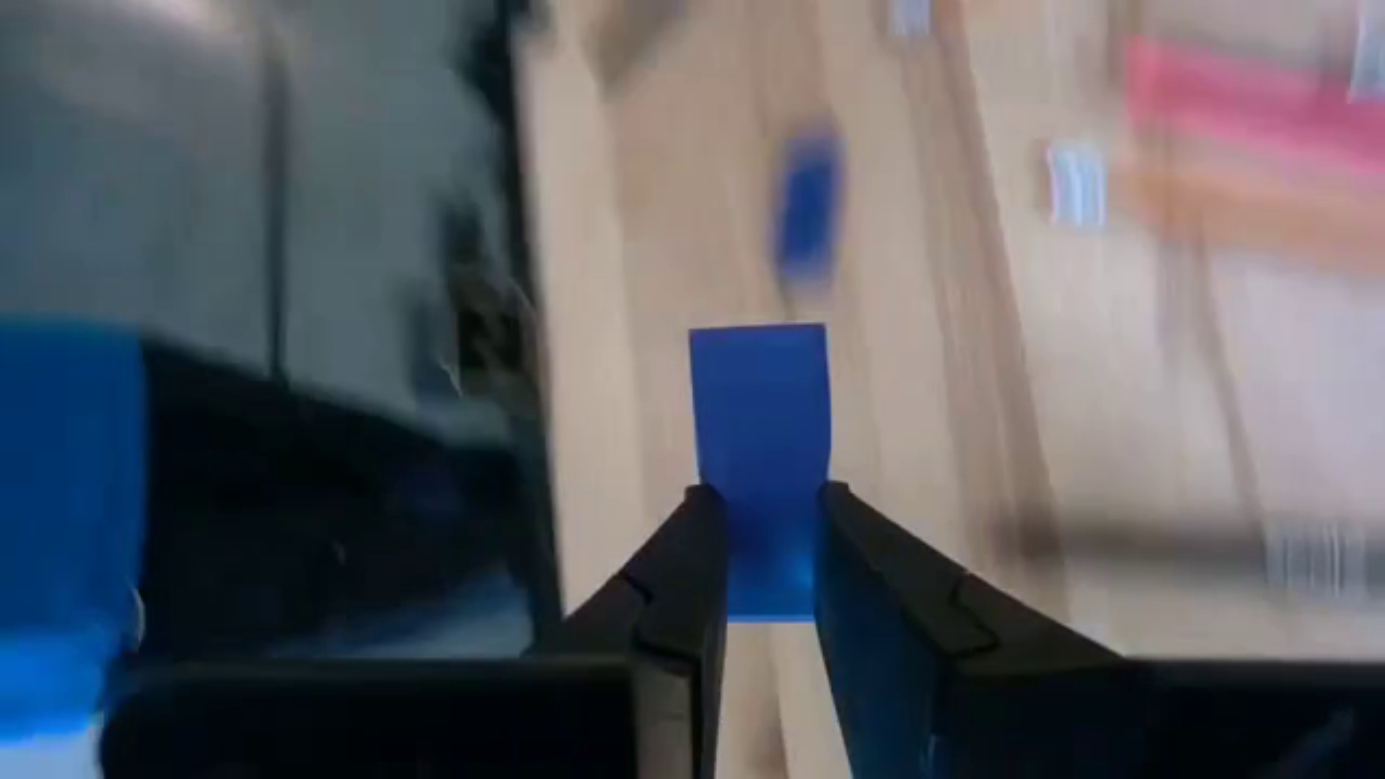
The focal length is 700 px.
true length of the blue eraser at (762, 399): 4.4 cm.
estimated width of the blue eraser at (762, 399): 1.8 cm.
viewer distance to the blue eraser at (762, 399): 9.9 cm.
